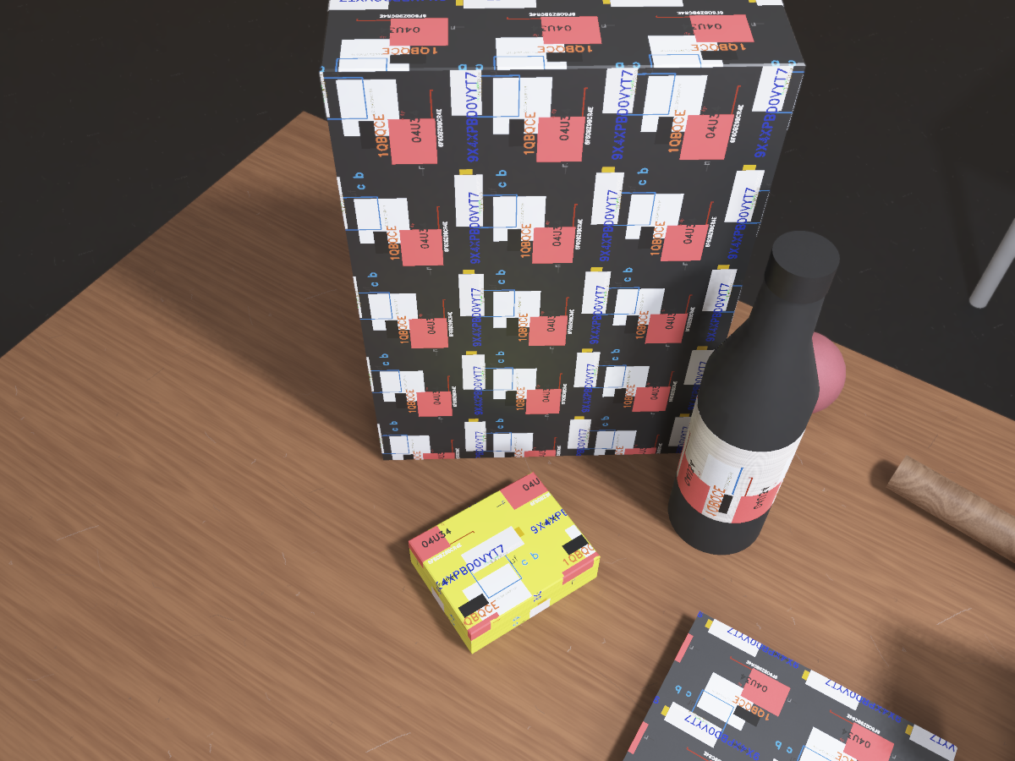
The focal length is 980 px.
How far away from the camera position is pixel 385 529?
0.616 m

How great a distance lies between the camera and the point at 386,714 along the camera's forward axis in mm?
545

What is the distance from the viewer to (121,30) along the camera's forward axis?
210.9 cm

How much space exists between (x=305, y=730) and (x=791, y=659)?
27.2 centimetres

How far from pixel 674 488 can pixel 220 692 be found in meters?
0.290

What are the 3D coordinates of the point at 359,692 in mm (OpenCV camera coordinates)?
(-83, 175, 553)

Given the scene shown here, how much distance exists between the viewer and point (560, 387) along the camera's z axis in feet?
1.938

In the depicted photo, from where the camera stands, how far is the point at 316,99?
1.971 metres

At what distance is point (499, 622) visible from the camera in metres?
0.557

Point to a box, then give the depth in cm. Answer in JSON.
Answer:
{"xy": [503, 561], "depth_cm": 57.2}

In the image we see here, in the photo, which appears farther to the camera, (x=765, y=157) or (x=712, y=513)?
(x=712, y=513)

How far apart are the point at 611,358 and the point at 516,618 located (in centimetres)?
16.0

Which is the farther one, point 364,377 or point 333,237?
point 333,237

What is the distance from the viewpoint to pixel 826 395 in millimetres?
638

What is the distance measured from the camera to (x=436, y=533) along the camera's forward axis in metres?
0.583

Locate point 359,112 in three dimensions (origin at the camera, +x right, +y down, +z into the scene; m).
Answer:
(-0.065, -0.117, 0.429)

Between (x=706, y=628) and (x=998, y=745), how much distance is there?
0.167m

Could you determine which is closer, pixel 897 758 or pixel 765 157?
pixel 765 157
